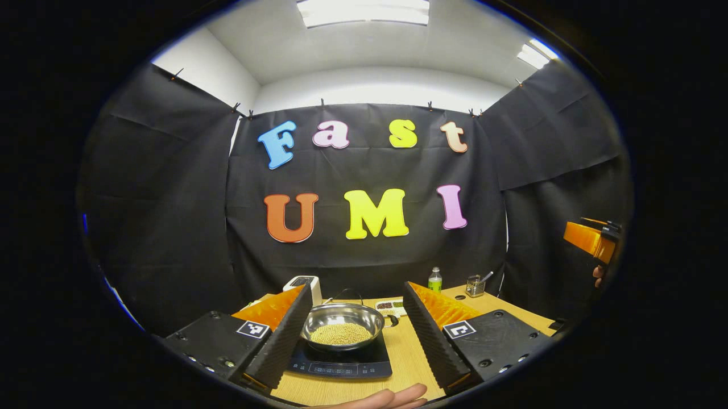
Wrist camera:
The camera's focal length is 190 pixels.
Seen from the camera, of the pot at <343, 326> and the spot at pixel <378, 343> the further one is the pot at <343, 326>.
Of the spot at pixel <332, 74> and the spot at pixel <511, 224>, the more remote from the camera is the spot at pixel <332, 74>.
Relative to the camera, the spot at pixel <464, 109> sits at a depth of 1252 mm.
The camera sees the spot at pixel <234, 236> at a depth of 842 mm.
